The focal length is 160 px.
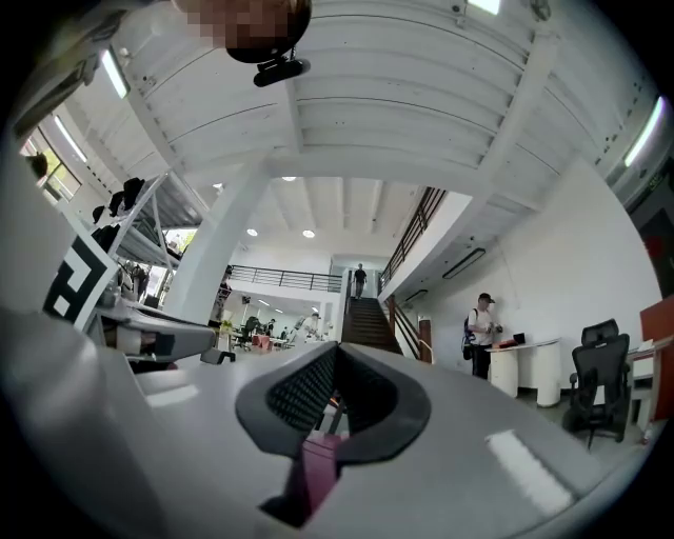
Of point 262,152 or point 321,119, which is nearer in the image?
point 321,119

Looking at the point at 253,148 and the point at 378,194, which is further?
the point at 378,194

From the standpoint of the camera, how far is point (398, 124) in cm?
112.2

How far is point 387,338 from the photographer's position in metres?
3.644

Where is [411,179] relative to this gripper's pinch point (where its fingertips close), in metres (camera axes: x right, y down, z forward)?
(0.699, -0.918, 1.294)

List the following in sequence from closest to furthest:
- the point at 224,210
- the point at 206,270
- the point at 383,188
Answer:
1. the point at 206,270
2. the point at 224,210
3. the point at 383,188

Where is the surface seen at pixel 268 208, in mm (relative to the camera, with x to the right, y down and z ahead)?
(-2734, -2092, 5342)

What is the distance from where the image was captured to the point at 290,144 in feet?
4.146

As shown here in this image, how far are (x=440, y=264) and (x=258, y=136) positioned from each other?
12.304 ft

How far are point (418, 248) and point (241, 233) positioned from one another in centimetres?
283.4

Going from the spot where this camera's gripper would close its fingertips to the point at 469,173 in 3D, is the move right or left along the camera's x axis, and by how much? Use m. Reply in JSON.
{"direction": "right", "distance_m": 1.367}

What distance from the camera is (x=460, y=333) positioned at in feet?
8.962

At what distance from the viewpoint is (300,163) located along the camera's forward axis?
1.376 metres

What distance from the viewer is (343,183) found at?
4.355 meters

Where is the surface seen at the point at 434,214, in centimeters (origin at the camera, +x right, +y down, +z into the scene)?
(163.0, -91.0, 249.9)

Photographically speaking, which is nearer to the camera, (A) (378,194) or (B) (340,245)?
(A) (378,194)

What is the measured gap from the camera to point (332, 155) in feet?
4.374

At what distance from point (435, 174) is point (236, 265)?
7.611 metres

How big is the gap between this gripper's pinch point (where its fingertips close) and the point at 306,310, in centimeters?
617.6

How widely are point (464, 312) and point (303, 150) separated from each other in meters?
3.854

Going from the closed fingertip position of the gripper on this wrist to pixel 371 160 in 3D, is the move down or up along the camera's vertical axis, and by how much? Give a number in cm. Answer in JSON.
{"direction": "up", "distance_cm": 102.7}

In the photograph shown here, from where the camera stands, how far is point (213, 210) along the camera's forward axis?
38.97 inches

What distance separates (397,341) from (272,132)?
4438 millimetres

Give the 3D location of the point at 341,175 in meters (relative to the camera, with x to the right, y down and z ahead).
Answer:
(-0.005, -0.909, 1.464)

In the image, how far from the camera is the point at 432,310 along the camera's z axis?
3890mm

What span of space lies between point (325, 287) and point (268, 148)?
207.10 inches

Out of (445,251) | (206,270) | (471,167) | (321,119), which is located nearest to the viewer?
(206,270)
